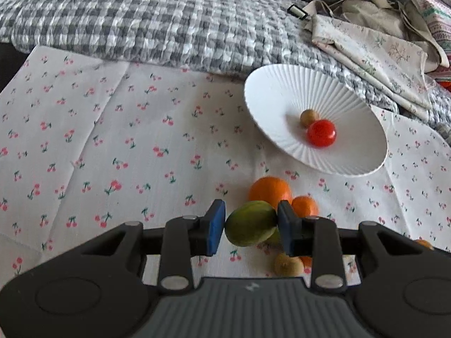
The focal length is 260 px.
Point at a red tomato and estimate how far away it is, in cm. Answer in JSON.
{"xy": [322, 133], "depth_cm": 33.2}
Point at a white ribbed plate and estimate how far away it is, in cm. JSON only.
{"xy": [277, 92], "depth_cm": 37.5}
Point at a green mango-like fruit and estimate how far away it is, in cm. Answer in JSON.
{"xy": [252, 223], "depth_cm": 13.8}
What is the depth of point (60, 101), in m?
0.274
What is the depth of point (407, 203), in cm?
32.6
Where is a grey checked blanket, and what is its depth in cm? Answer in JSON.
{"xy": [162, 14], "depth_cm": 36.8}
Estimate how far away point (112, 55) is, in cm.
34.7
